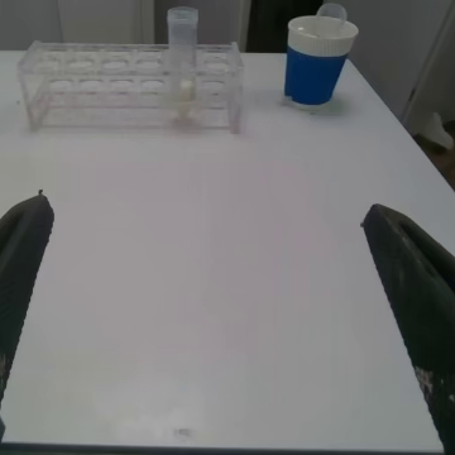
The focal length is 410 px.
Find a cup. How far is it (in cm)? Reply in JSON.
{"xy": [321, 36], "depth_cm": 48.1}
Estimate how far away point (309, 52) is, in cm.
45.9
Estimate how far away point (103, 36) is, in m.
1.16
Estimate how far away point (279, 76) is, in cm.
58.0
